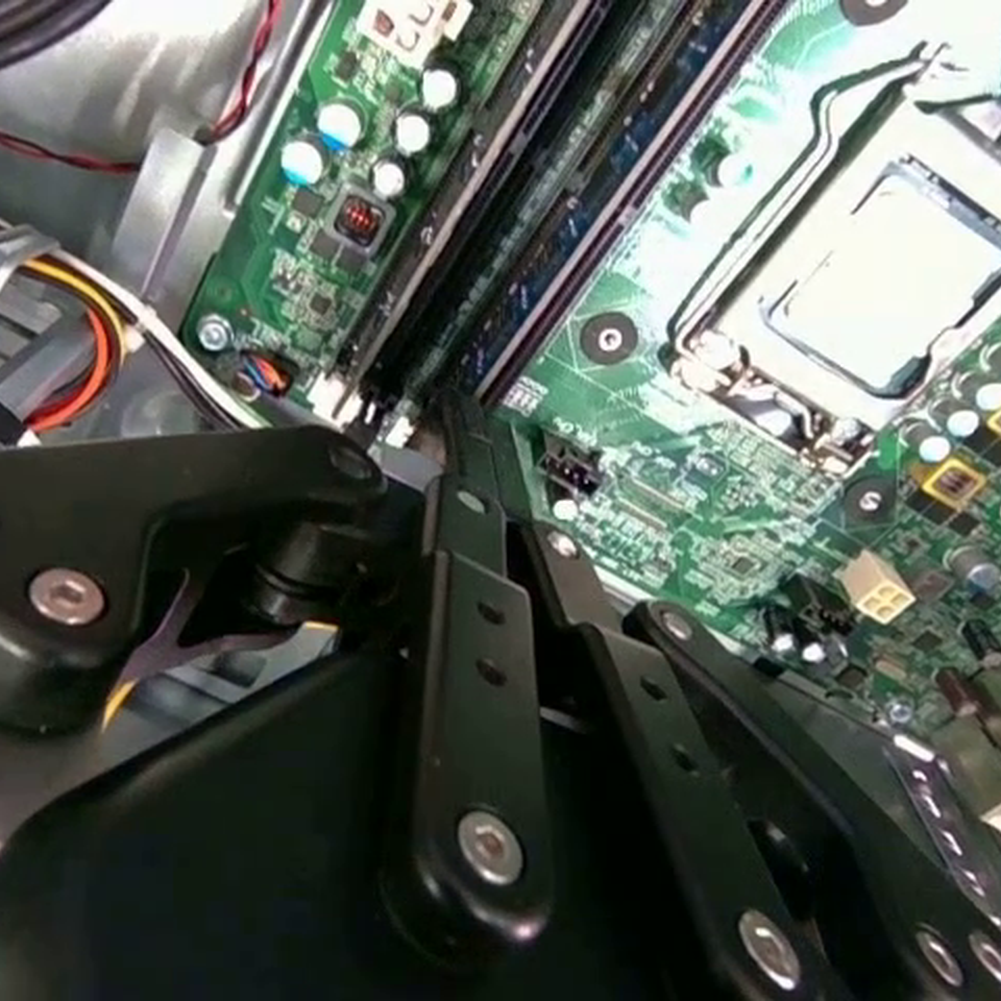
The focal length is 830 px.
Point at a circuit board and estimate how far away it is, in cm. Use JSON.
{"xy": [320, 228], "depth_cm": 16.5}
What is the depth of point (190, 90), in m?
0.169
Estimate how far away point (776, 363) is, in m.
0.171
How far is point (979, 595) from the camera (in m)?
0.202
